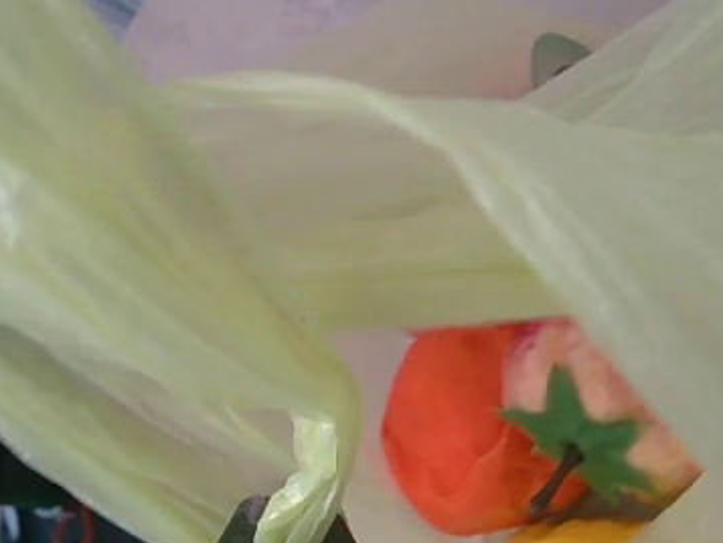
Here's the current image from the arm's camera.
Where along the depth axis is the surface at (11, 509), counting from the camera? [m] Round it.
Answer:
0.52 meters
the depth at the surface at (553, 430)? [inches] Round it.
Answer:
9 inches
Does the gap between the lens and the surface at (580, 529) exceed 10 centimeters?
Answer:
Yes
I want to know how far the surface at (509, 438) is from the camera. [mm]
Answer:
242 millimeters
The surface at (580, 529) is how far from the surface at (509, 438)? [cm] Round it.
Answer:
4 centimeters
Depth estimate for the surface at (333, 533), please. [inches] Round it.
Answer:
3 inches
